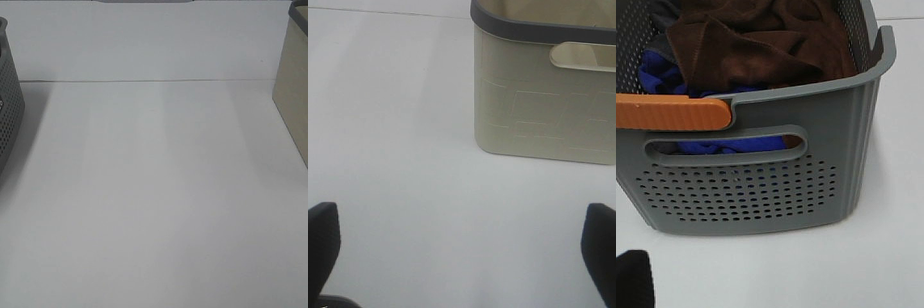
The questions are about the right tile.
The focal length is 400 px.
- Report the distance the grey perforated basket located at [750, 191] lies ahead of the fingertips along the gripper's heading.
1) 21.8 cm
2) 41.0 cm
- 1) 21.8 cm
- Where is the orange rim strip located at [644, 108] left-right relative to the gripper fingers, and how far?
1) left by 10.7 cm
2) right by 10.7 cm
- 1) left by 10.7 cm
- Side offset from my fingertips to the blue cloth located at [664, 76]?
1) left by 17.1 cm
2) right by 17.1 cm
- 1) left by 17.1 cm
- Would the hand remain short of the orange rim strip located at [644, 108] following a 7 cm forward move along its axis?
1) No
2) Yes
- 2) Yes
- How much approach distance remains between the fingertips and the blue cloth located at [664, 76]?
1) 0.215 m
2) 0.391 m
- 2) 0.391 m
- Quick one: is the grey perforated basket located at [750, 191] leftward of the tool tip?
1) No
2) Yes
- 2) Yes
